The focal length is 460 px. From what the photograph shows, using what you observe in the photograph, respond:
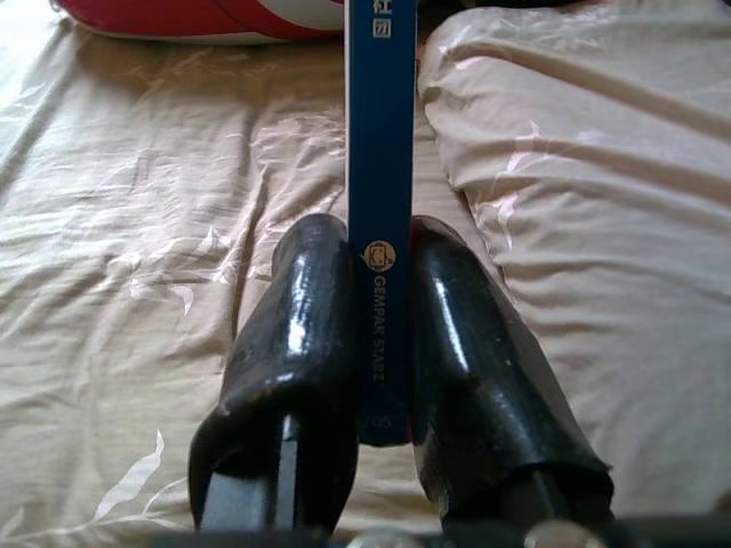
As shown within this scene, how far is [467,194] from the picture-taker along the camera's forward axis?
479mm

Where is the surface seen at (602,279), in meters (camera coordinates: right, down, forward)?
(0.179, 0.007, 0.337)

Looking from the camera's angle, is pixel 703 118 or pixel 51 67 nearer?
pixel 703 118

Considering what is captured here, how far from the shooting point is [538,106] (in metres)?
0.451

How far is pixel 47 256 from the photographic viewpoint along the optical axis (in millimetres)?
463

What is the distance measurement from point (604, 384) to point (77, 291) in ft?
1.511

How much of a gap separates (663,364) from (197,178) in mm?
487

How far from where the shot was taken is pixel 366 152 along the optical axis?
0.238 ft

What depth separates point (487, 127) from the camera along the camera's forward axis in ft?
1.516

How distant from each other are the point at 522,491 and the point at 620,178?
37.9 centimetres

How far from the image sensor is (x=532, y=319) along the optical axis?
0.376 m

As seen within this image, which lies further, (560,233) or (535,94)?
(535,94)

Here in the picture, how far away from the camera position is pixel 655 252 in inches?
13.20

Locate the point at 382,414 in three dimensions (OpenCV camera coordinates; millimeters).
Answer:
(4, 26, 81)

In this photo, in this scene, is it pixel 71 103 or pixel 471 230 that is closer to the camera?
pixel 471 230

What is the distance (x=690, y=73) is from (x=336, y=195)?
15.23 inches

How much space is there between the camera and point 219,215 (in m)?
0.499

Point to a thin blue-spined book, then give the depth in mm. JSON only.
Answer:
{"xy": [380, 171], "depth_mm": 73}
